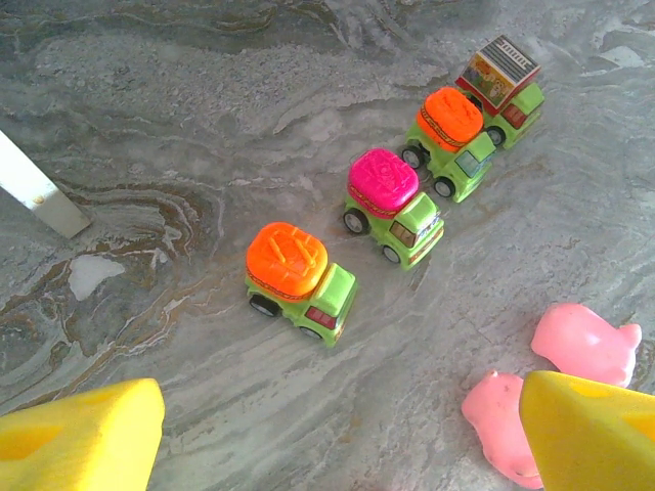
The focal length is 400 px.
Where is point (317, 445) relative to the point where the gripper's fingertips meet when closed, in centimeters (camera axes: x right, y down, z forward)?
(-0.7, 4.6, 6.9)

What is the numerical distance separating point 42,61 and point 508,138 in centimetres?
24.9

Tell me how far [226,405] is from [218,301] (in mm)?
43

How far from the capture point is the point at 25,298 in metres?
0.162

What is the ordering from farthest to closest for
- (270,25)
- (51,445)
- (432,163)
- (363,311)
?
(270,25) > (432,163) > (363,311) > (51,445)

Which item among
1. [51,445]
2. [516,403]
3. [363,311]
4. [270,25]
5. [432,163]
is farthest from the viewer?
[270,25]

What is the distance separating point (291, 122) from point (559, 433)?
18.4 centimetres

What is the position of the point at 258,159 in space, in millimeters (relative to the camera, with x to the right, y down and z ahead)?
(-38, -44, 204)

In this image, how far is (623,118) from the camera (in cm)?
26.3

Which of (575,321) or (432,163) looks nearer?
(575,321)

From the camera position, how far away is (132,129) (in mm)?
198

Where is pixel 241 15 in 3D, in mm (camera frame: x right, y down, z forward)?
(-54, -137, 236)

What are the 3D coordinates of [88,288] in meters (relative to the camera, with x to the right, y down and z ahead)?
(-0.103, 0.018, 0.168)

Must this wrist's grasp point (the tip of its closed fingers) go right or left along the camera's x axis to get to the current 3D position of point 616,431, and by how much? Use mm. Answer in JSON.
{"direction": "right", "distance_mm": 44}

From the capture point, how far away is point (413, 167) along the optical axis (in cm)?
21.5

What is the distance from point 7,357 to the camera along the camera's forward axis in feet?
0.504

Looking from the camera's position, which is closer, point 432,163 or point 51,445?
point 51,445

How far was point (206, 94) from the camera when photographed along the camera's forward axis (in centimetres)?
21.2

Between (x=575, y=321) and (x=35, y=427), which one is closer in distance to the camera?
(x=35, y=427)

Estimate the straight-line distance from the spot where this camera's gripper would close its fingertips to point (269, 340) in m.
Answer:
0.086

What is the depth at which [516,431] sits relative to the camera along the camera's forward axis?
6.07 inches

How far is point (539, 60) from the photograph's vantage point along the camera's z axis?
0.269 m

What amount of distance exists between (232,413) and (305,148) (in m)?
0.131

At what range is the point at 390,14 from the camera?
259 mm

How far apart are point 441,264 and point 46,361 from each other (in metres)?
0.176

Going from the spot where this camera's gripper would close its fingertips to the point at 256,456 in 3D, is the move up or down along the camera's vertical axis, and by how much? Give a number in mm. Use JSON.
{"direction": "down", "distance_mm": 48}

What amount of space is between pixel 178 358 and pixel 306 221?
0.084 meters
